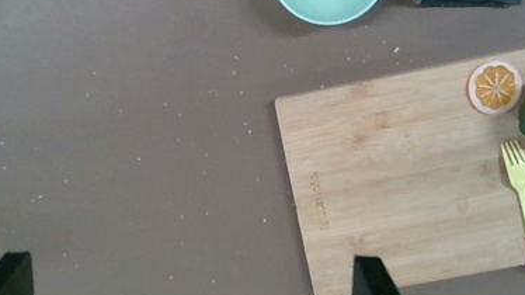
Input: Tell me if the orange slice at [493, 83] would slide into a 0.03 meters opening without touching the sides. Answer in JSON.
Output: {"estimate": false}
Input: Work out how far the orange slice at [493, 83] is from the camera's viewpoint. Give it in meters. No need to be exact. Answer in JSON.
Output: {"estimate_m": 0.57}
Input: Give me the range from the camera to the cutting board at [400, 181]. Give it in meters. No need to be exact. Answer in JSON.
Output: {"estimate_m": 0.60}
